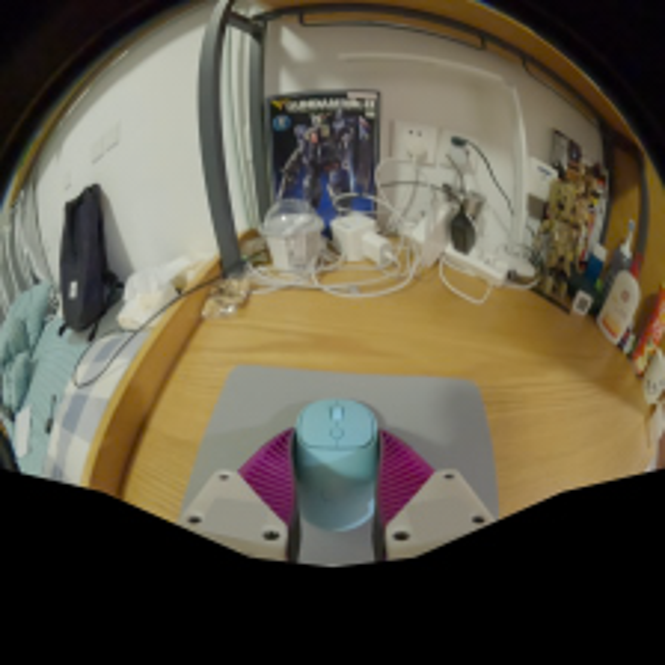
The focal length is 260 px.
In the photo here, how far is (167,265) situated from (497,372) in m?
0.696

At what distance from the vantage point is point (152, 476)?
16.9 centimetres

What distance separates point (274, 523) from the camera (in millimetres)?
68

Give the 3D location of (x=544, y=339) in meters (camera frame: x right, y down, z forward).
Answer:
(0.308, 0.012, 0.282)

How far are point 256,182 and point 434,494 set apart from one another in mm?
519

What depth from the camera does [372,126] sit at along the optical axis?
321 millimetres

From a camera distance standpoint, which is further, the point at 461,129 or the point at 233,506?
the point at 461,129

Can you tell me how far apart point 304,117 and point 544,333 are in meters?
0.514

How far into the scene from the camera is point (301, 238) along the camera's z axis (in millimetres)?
352

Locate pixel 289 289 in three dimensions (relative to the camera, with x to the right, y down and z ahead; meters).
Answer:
(-0.063, -0.061, 0.372)

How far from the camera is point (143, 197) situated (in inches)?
19.35

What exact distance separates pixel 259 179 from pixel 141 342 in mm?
358

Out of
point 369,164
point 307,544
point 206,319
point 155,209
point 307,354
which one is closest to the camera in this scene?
point 307,544

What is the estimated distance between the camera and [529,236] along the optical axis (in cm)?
39.0

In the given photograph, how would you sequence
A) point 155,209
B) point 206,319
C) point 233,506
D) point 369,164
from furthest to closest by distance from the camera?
point 155,209 > point 369,164 > point 206,319 > point 233,506

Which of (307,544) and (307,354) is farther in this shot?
(307,354)

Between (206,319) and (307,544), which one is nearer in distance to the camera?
(307,544)

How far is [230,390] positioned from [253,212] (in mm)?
396

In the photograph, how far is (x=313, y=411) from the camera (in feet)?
0.470

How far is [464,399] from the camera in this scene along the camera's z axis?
0.230 meters

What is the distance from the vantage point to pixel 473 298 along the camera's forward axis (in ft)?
1.149

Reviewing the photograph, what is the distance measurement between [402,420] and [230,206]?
0.344m

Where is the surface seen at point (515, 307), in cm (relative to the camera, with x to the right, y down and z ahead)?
(28.9, -3.9, 33.8)
